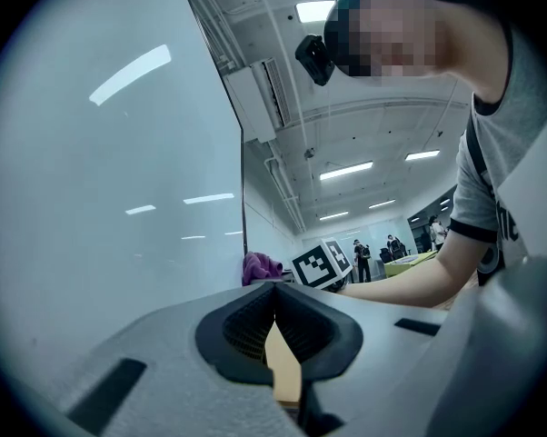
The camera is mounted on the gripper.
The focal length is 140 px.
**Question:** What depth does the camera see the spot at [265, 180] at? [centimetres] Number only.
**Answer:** 309.4

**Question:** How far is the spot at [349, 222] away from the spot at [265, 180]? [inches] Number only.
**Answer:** 145.5

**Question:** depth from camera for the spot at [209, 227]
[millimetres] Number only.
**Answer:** 218

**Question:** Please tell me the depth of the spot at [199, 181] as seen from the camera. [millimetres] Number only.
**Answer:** 206

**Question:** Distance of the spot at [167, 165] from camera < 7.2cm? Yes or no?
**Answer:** no

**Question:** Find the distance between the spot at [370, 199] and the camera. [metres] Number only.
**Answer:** 4.794

